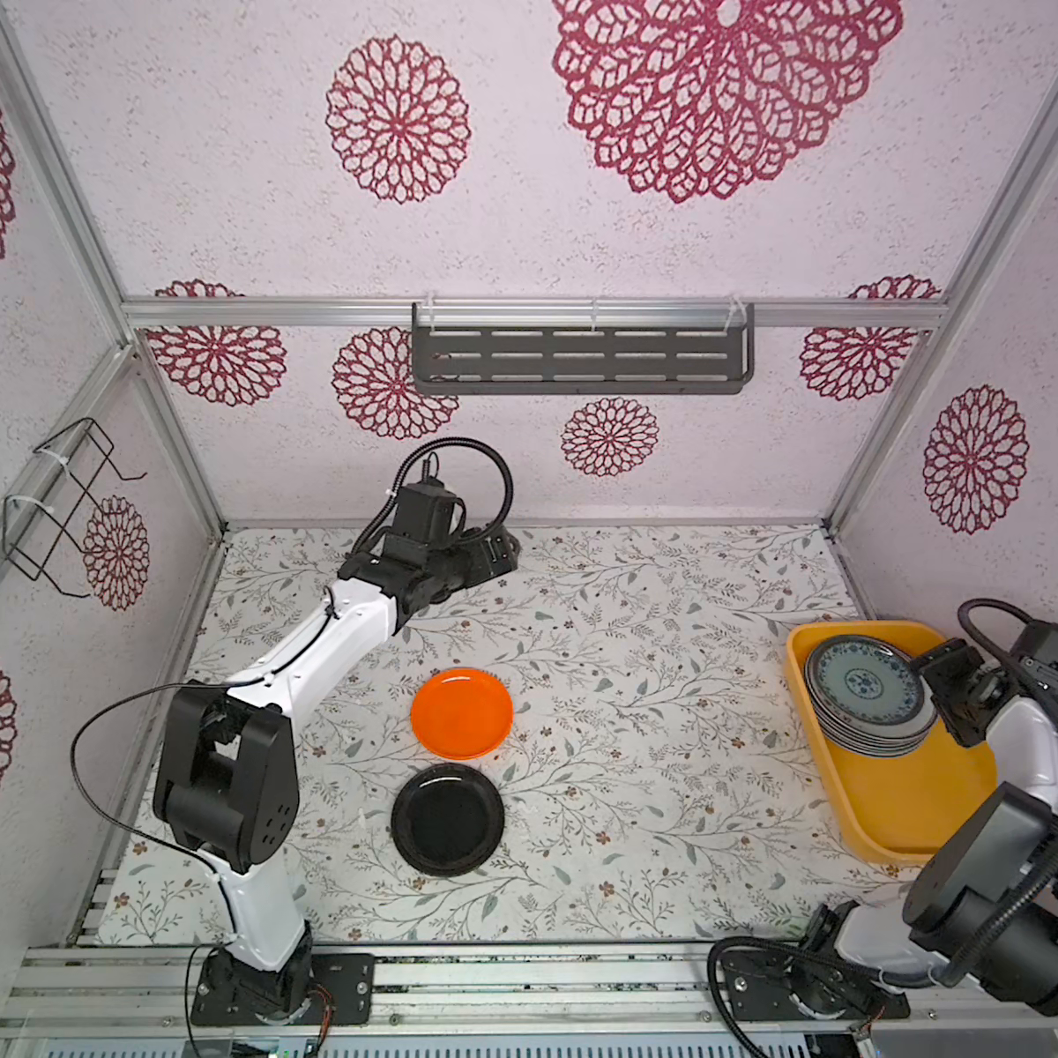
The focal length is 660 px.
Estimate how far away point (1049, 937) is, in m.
0.431
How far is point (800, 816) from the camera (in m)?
0.893
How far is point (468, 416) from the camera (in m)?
1.119
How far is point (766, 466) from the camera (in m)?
1.206
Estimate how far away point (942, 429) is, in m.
1.009
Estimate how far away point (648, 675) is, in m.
1.036
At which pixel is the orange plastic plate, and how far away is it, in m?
(459, 713), 0.999 m
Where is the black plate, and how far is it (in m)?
(448, 819), 0.869 m
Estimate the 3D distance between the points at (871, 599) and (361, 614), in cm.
100.6
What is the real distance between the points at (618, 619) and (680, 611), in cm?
10.8
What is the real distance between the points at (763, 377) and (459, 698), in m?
0.709
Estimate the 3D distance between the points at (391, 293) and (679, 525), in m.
0.658
